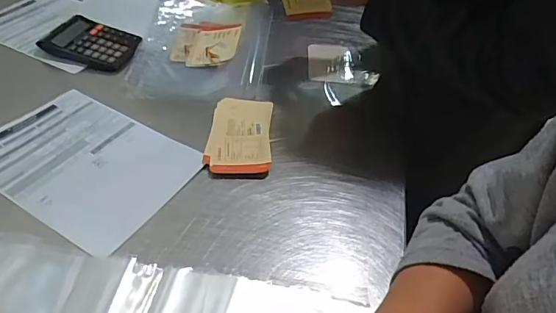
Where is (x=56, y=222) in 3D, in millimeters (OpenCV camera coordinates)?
(-280, 84, 563)

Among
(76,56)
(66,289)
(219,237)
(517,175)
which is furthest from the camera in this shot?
(76,56)

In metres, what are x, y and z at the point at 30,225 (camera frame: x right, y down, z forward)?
(-0.307, 0.085, 0.553)

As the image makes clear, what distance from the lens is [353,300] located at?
50.9 cm

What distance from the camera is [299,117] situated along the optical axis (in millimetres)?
750

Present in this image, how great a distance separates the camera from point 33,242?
53.3cm

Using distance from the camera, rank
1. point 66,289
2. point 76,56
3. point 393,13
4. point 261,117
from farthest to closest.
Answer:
point 76,56, point 261,117, point 393,13, point 66,289

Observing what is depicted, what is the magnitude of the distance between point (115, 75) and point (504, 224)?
0.69 meters

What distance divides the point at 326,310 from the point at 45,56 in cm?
68.1

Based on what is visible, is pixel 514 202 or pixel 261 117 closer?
pixel 514 202

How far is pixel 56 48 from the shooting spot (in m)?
0.81

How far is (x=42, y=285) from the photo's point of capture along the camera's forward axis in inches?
19.58

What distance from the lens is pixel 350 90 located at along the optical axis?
80.2 centimetres

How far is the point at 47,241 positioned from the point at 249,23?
0.60 metres

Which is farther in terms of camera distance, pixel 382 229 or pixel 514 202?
pixel 382 229

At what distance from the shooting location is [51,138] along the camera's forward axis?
675 millimetres

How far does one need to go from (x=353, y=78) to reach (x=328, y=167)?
290mm

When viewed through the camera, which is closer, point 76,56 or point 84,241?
point 84,241

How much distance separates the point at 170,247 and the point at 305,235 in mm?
169

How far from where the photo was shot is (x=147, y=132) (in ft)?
2.28

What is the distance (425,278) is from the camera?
30.7 cm

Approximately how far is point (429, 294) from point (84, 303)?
376 millimetres

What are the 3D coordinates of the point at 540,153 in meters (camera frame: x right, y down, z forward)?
(0.174, -0.002, 0.295)
